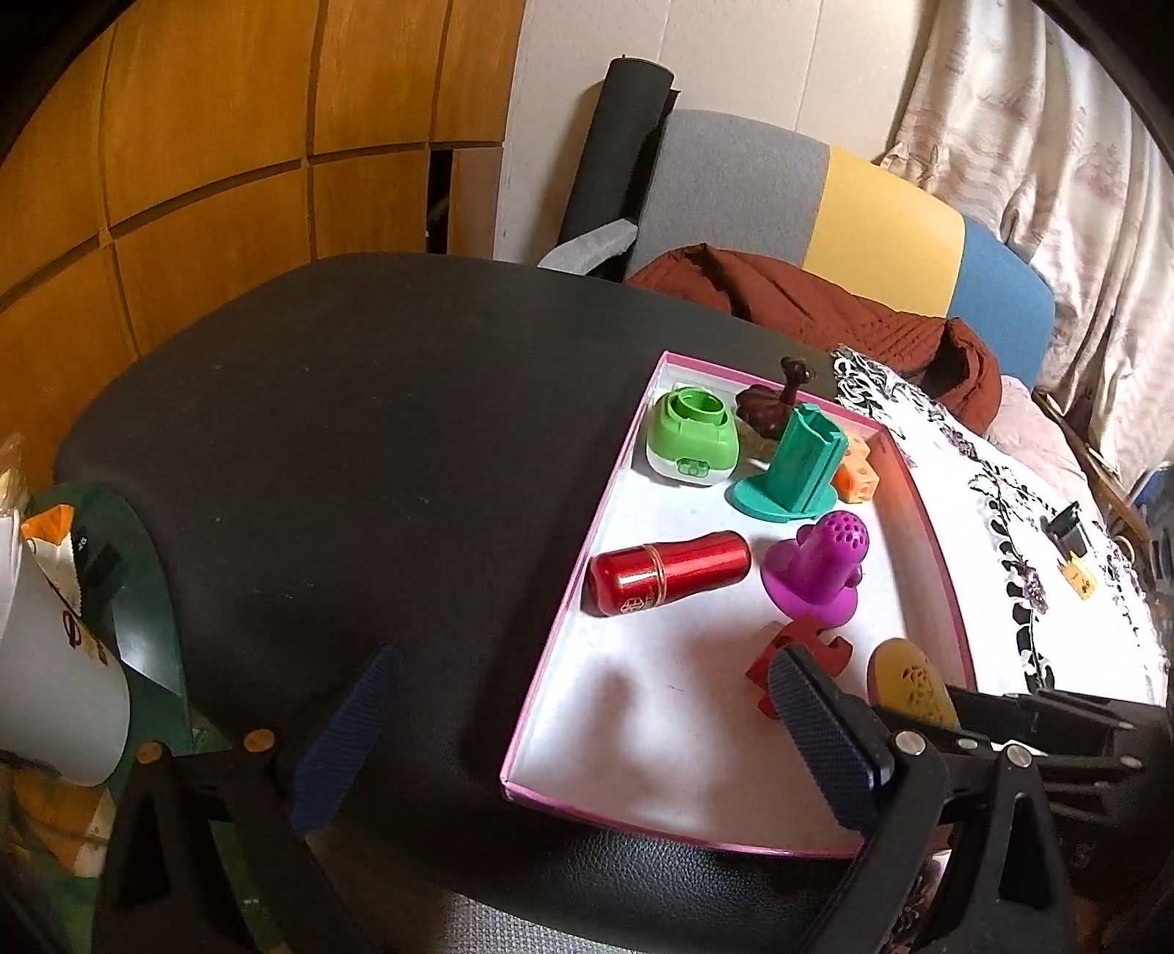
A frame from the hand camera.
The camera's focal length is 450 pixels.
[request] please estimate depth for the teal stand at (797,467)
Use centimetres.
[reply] 22
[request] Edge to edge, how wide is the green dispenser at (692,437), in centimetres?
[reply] 5
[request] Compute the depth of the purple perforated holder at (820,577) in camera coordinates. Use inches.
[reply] 7
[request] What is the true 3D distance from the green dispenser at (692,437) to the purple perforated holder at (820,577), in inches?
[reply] 4
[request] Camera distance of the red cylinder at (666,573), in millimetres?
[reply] 175
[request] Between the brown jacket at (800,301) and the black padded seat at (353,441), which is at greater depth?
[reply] brown jacket
